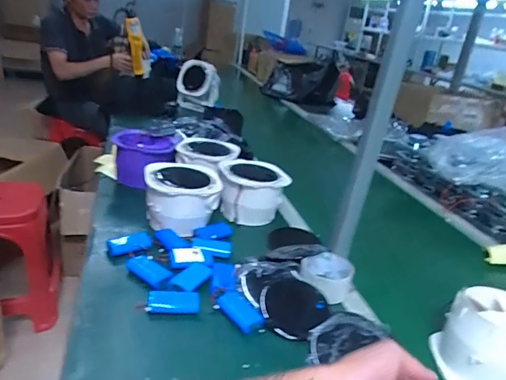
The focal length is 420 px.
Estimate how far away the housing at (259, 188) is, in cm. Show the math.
Edges: (221, 178), (292, 179)
Actual size ≈ 15.3 cm
Apparent size = √((292 − 221)² + (179 − 178)²) = 71 px
Depth = focal length × actual size ÷ apparent size = 420 × 15.3 ÷ 71 = 90.5 cm
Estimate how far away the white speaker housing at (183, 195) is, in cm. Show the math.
Edges: (145, 199), (220, 199)
Actual size ≈ 14.4 cm
Apparent size = 220 − 145 = 75 px
Depth = focal length × actual size ÷ apparent size = 420 × 14.4 ÷ 75 = 80.6 cm
